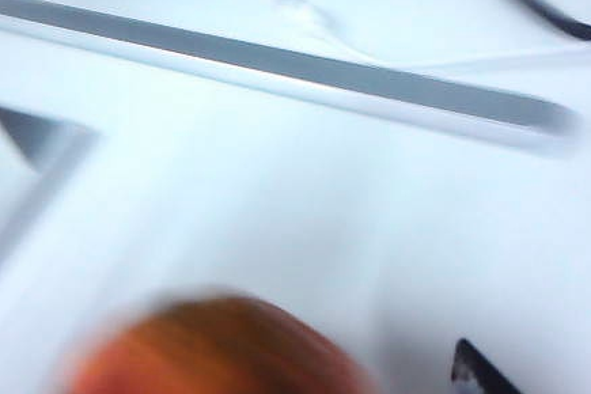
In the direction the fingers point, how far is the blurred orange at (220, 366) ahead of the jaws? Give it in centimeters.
0.9 centimeters

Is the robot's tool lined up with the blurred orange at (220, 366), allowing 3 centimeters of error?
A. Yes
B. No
A. Yes

